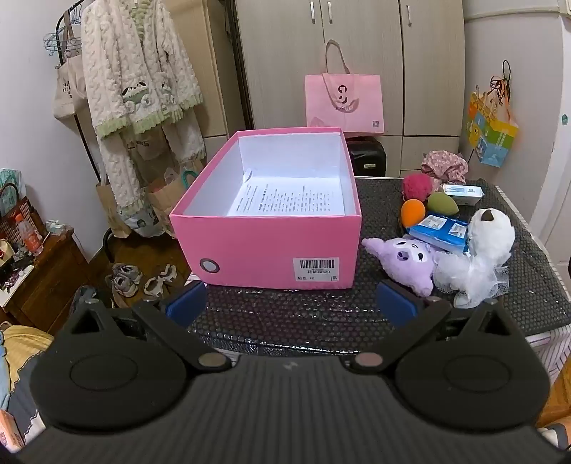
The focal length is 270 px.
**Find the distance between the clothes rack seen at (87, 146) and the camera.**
115.6 centimeters

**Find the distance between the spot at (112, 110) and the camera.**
71.3 centimeters

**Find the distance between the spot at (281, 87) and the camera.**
107.4 centimeters

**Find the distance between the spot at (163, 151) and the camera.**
133.1 centimeters

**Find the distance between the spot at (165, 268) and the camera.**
131.4 centimeters

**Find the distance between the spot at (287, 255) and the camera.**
28.4 centimeters

